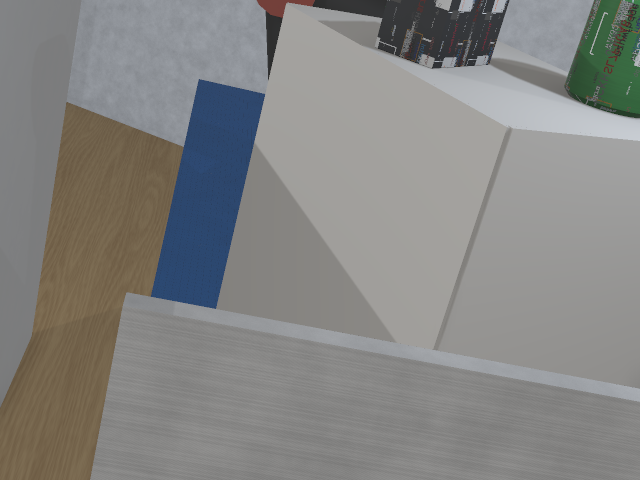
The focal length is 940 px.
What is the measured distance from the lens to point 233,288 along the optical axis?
114.6cm

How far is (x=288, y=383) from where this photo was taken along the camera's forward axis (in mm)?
647

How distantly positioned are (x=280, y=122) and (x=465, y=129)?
316 mm

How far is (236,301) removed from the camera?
1139 millimetres

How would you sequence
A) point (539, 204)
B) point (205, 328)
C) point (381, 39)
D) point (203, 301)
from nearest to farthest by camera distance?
point (205, 328), point (539, 204), point (381, 39), point (203, 301)

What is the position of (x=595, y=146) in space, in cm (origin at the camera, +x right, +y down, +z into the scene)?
(23.3, -7.9, 79.7)

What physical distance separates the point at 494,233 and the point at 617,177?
0.133 meters

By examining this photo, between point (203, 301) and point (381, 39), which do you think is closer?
point (381, 39)

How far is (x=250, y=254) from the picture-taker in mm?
1110

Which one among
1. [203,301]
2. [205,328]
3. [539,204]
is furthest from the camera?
[203,301]

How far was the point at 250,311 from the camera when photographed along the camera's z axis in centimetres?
110.8

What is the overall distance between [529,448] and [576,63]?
42.0cm

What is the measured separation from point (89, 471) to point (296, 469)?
1.870 m

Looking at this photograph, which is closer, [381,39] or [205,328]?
[205,328]

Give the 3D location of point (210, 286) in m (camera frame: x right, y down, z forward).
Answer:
(-0.170, 0.072, 1.466)

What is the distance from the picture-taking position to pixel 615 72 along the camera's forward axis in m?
0.896

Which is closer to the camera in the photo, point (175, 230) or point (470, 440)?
point (470, 440)

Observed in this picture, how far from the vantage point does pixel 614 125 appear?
86.0cm

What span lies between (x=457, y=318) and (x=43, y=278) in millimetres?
2690

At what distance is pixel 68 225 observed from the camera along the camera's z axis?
12.199 ft

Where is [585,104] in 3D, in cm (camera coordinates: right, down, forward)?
(26.0, -13.3, 92.3)

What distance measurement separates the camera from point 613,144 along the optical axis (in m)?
0.806

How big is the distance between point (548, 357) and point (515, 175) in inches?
8.56
